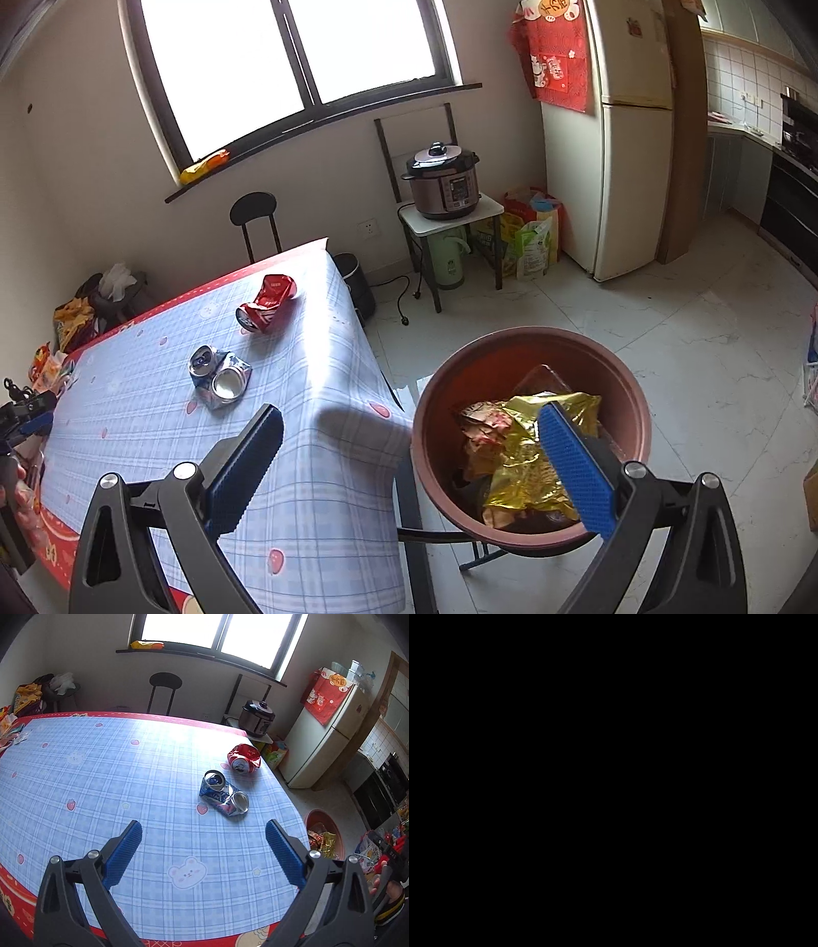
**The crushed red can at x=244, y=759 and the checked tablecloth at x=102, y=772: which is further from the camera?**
The crushed red can

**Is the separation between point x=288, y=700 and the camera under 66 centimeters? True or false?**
False

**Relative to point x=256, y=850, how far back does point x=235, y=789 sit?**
9.3 centimeters

